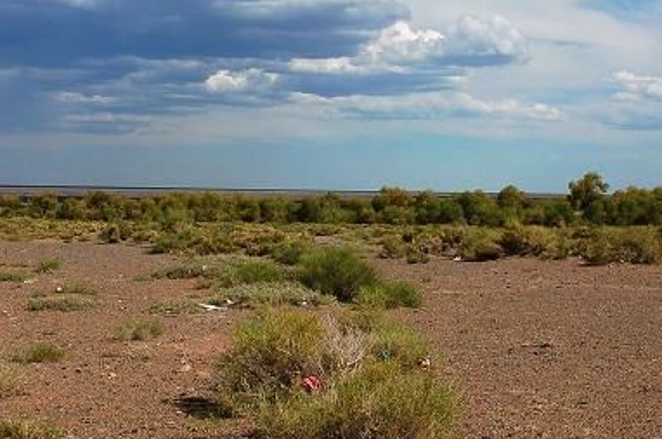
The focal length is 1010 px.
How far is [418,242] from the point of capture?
131 feet

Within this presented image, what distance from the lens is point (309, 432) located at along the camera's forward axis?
350 inches

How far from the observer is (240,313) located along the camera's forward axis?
19181mm

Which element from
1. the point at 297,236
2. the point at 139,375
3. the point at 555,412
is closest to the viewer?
the point at 555,412

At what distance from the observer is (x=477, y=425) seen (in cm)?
1056

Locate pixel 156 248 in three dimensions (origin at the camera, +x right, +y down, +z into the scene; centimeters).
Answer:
(-608, 101, 3520)

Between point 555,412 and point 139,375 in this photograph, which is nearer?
point 555,412

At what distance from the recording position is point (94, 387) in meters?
12.4

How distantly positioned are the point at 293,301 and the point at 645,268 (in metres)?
13.5

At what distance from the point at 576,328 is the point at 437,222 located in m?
40.9

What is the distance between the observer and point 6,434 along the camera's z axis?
947cm

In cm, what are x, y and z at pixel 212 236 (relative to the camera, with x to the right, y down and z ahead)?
(-438, 62, 3714)

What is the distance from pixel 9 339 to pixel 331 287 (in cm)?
829

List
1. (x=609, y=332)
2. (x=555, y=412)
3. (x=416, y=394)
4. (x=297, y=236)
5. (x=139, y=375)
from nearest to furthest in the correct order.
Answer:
1. (x=416, y=394)
2. (x=555, y=412)
3. (x=139, y=375)
4. (x=609, y=332)
5. (x=297, y=236)

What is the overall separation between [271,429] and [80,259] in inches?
941

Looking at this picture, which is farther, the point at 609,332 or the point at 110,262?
the point at 110,262

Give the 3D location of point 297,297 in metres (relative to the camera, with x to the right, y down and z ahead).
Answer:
(-0.70, 1.59, 20.83)

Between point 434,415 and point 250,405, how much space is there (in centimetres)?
269

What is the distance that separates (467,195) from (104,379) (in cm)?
5106

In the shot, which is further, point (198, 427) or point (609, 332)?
point (609, 332)

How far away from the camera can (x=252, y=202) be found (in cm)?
7049

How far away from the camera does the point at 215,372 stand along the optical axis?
12919 mm

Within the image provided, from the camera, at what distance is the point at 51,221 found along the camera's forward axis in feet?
185
